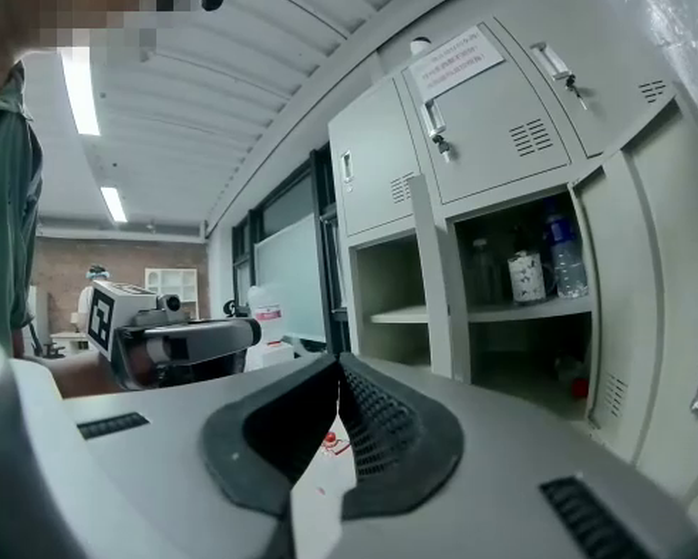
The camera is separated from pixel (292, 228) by 222.1 cm.
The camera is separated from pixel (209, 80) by 99.1 cm.
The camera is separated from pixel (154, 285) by 315.4 cm.
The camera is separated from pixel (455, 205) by 38.9 cm.
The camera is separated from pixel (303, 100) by 131.9 cm.
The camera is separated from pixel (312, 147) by 175.0 cm.
